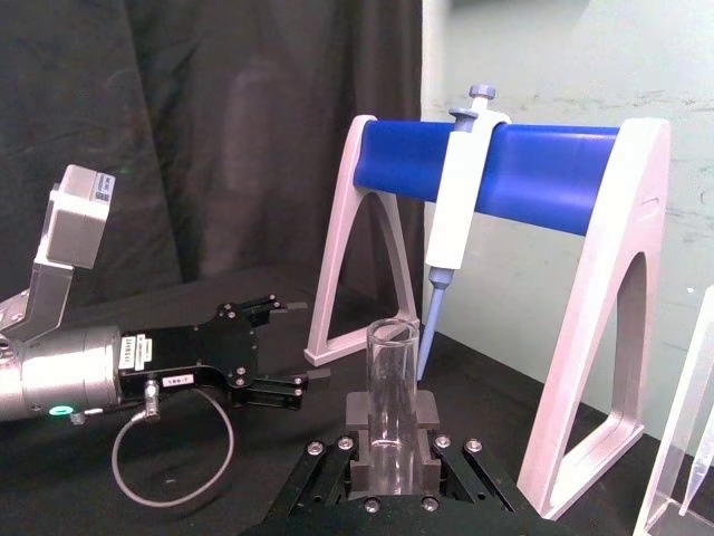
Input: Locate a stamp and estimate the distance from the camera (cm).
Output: I'd need a view that shows the stamp, and this one doesn't.
